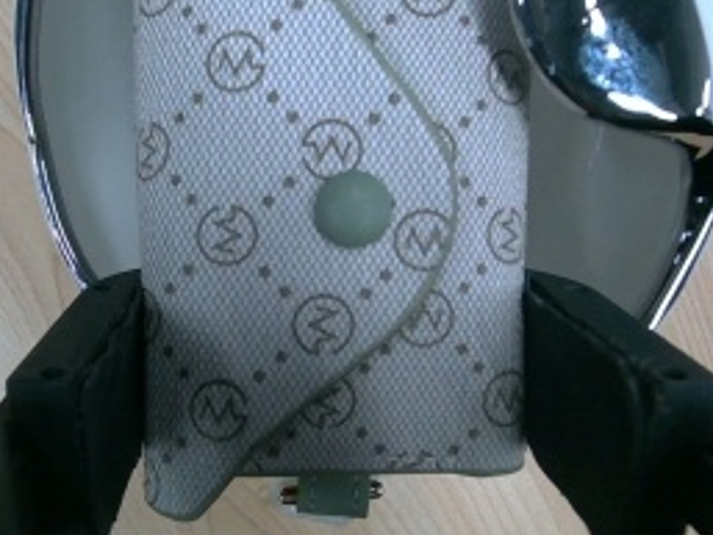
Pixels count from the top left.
Assess if the point at (603, 353) is at a larger distance from the camera than the point at (101, 62).
A) No B) Yes
A
Camera-to-point at (436, 23) range?
A) 1.5 inches B) 0.7 inches C) 3.2 inches D) 7.1 inches
C
farther from camera: the point at (450, 439) than the point at (29, 70)?
A) No B) Yes
A
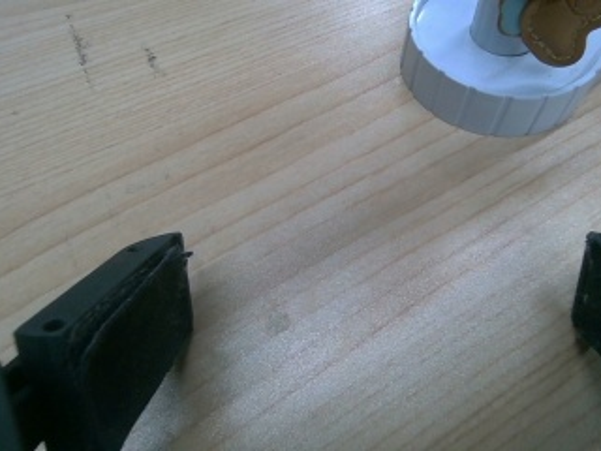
Assess if the point at (19, 395) is at a larger distance from the camera than the point at (459, 322).
A) No B) Yes
A
Camera-to-point at (215, 44) range?
A) 1.9 inches B) 2.7 inches C) 3.9 inches D) 5.6 inches
D
farther from camera: the point at (402, 44) than the point at (393, 200)?
A) Yes B) No
A
